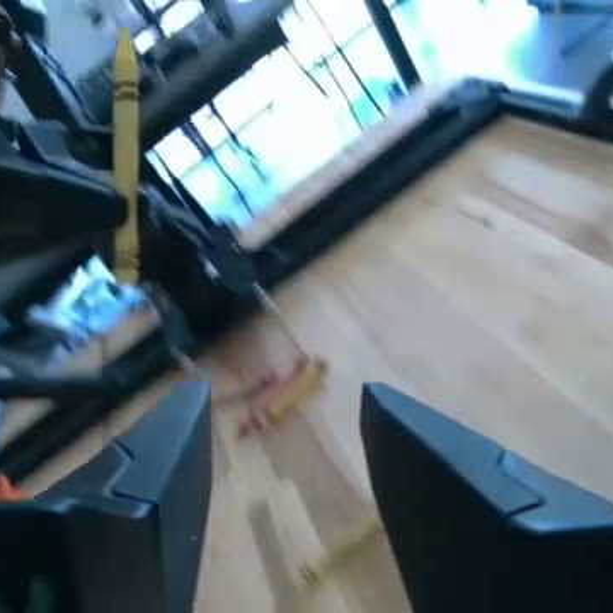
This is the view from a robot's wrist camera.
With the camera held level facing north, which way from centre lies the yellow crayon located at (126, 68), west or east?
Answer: west
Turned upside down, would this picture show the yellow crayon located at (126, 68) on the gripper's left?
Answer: no
